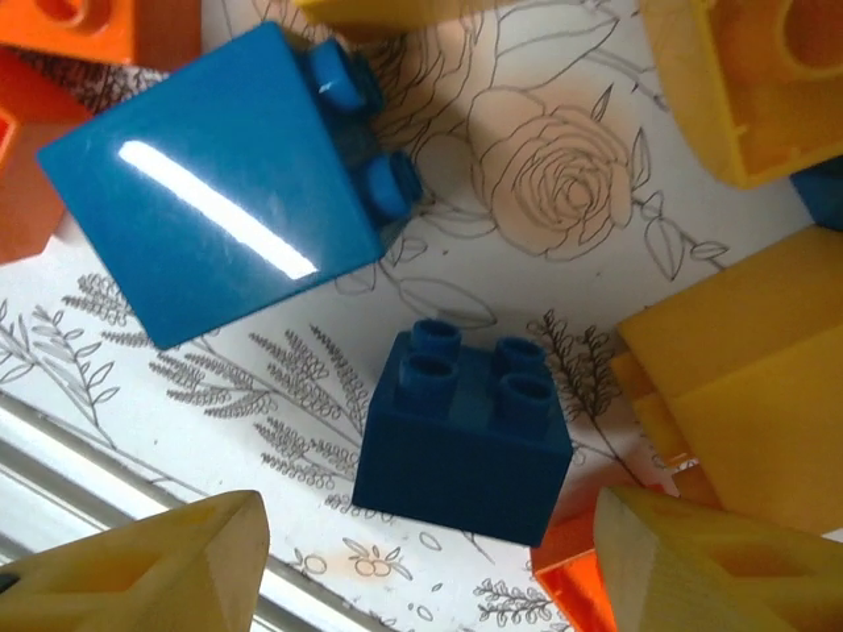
Query: If a sideways scanning beam hits the small dark blue brick at (461, 441) after the larger blue brick at (217, 191), is it travelling toward the right or left?
Result: right
Query: If air were blown at the larger blue brick at (217, 191) from the photo's middle outward, which way would the larger blue brick at (217, 191) be pushed, right or left?
Result: left
